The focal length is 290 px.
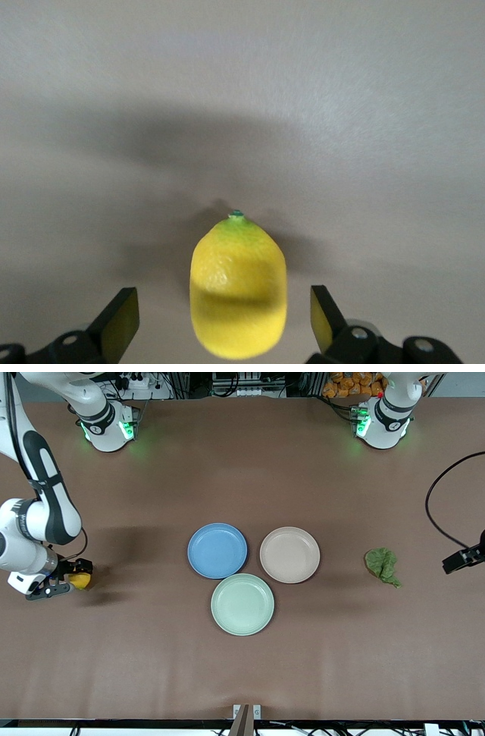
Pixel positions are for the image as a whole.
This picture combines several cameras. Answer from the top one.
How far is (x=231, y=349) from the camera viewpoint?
0.15 metres

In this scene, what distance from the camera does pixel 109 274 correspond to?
0.674ft

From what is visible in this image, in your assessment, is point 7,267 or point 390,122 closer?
point 390,122

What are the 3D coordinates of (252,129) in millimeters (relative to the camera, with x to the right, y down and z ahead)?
(5, -33, 179)

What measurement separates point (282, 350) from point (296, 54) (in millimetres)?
200

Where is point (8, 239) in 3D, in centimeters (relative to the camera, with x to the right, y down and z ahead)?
(-16.6, 4.0, 20.4)

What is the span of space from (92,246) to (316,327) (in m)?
0.15

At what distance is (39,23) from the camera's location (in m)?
0.17

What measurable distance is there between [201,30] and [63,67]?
0.09 metres

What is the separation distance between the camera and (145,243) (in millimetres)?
199

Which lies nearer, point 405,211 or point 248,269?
point 248,269

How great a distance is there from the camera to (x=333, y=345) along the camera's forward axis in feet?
0.32

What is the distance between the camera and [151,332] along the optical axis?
0.701 feet

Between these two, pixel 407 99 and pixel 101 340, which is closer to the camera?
pixel 101 340

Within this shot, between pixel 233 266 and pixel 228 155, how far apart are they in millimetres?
70

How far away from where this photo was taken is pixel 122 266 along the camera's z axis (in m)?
0.20

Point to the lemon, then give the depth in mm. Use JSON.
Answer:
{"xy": [238, 286], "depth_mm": 144}

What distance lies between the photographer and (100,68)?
0.18 meters
